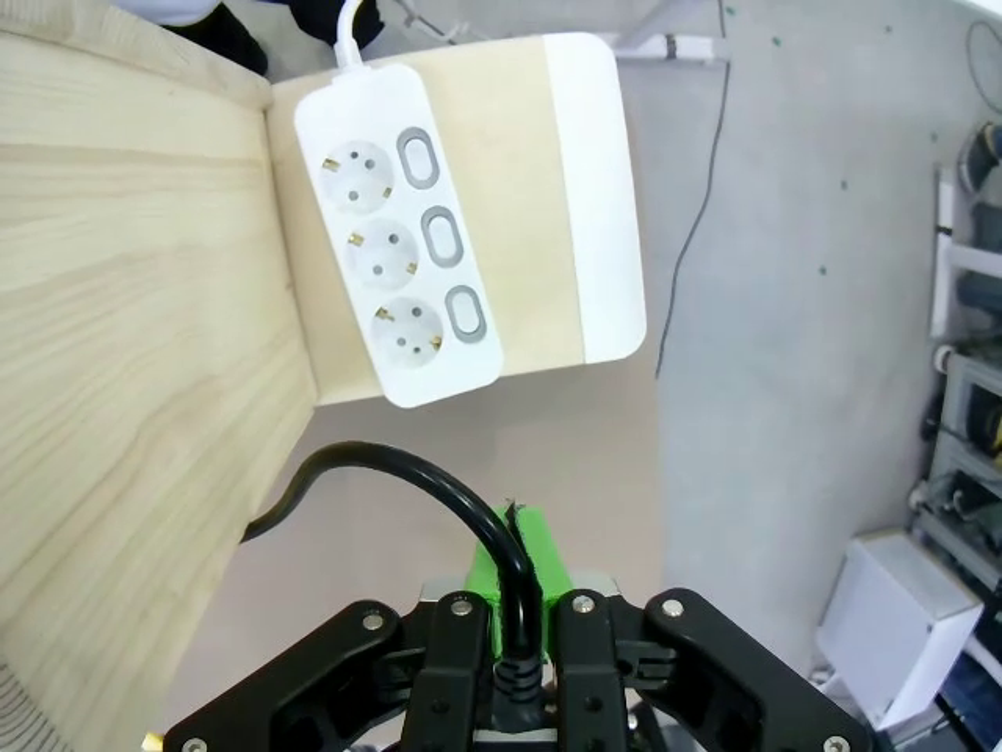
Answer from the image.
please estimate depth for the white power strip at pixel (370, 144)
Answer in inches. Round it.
Estimated at 10 in.

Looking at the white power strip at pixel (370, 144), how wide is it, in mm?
About 69 mm across.

